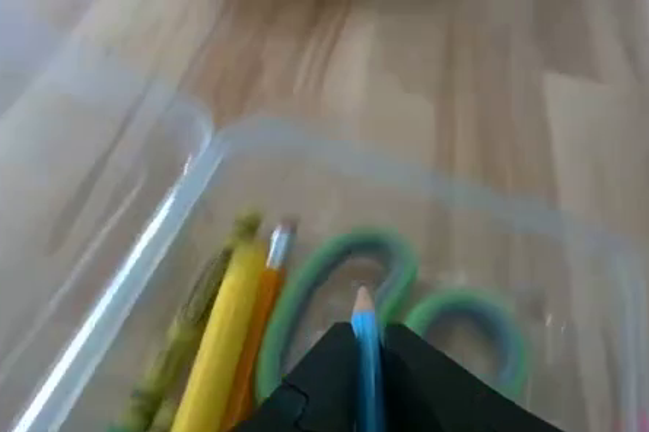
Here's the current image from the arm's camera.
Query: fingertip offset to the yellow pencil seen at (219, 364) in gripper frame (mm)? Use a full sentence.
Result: The arm brings its fingertips to the yellow pencil seen at (219, 364) by translating the gripper 40 mm left, 13 mm down and 14 mm forward.
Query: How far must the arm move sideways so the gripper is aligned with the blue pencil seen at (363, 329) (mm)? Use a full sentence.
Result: The TCP must translate sideways to align with the blue pencil seen at (363, 329), by 3 mm left.
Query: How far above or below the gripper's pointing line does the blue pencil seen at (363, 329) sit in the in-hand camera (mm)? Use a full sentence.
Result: In the gripper frame, the vertical correction needed to align with the blue pencil seen at (363, 329) is 8 mm up.
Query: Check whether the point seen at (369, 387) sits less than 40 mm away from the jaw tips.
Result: Yes
